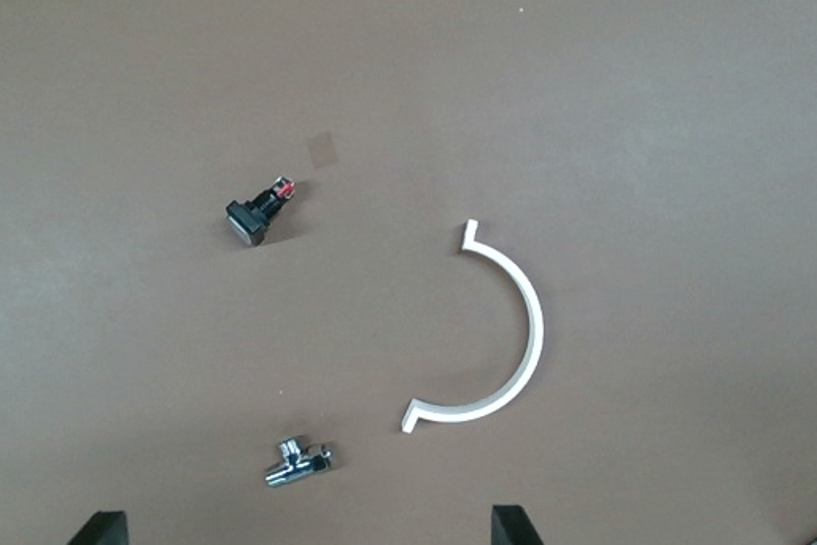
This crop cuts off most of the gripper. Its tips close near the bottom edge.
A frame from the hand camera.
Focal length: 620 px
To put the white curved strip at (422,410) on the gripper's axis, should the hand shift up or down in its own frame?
Down

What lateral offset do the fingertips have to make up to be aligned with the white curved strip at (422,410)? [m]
Right by 0.071 m

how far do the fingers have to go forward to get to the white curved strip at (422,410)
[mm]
370 mm

